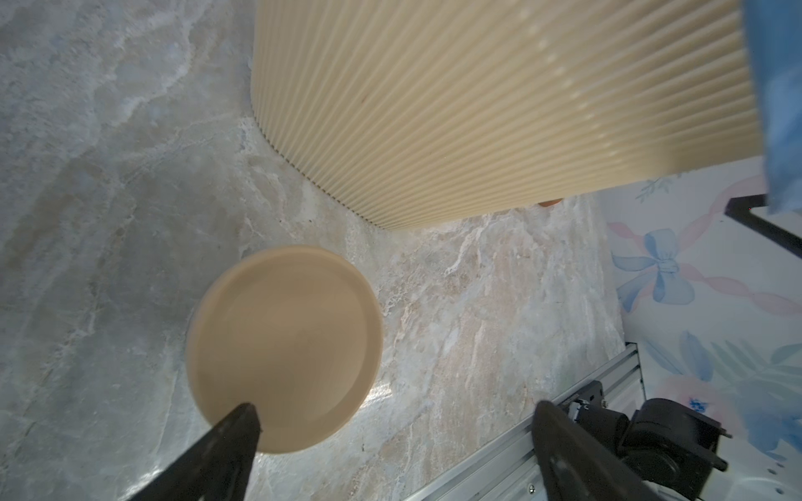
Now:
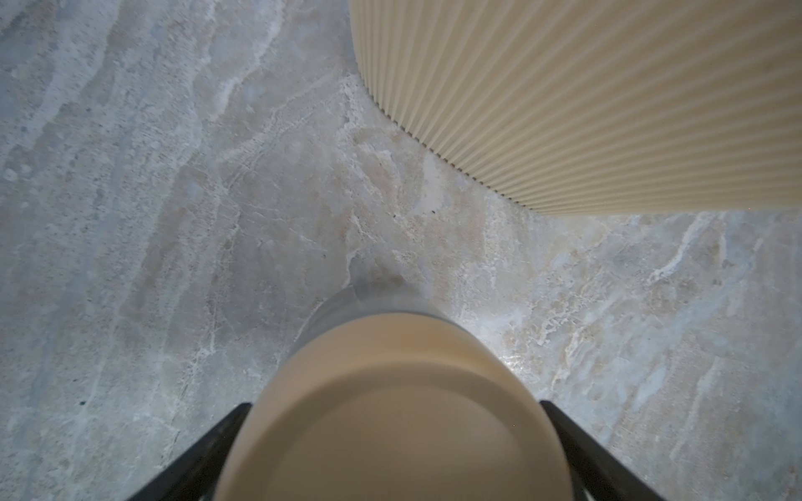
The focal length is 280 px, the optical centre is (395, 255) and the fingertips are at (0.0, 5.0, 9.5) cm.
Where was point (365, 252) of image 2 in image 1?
[255, 246]
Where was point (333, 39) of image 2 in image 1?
[234, 89]
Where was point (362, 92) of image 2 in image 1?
[256, 131]
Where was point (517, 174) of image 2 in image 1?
[364, 197]
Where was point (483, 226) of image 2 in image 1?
[345, 233]
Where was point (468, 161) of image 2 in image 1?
[333, 187]
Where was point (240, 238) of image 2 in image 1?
[135, 227]
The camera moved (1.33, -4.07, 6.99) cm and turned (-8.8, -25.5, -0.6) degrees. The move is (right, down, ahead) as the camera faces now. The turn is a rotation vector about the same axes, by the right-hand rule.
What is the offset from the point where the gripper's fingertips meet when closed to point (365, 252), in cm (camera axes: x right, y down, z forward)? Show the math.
In image 1: (255, 246)
Lens distortion: small
Without the rotation = (255, 246) rotated by (8.8, 25.5, 0.6) degrees = (389, 204)
Shift in y = 204 - 252 = -48 px
Pixels from centre = 204 - 255 = -51 px
Depth = (focal length · move down - pixels from centre · move ahead) / shift = (280 · (-4.07) - (-51) · 6.99) / (-48) = (-1139.6 - (-356.49)) / (-48) = -783.11 / (-48) = 16.3 cm
Right of the camera = (x - centre x) · depth / focal length = (365 - 395) · 16.3 / 280 = -1.7 cm
Down from the camera = (y - centre y) · depth / focal length = (252 - 255) · 16.3 / 280 = -0.2 cm
Offset = (right, down, depth) - fingertips = (-1.7, -0.2, 16.3) - (0.0, 5.0, 9.5) = (-1.7, -5.2, 6.8) cm
Between the fingers? no
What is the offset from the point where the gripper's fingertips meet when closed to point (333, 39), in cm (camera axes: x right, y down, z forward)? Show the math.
In image 1: (234, 89)
Lens distortion: small
Without the rotation = (234, 89) rotated by (8.8, 25.5, 0.6) degrees = (367, 53)
Shift in x = 367 - 333 = 34 px
Pixels from centre = 367 - 395 = -28 px
Depth = (focal length · move right - pixels from centre · move ahead) / shift = (280 · 1.33 - (-28) · 6.99) / 34 = (372.4 - (-195.72)) / 34 = 568.12 / 34 = 16.7 cm
Right of the camera ≈ -3.7 cm
Down from the camera ≈ -12.1 cm
Offset = (right, down, depth) - fingertips = (-3.7, -12.1, 16.7) - (0.0, 5.0, 9.5) = (-3.7, -17.1, 7.2) cm
Between the fingers? no
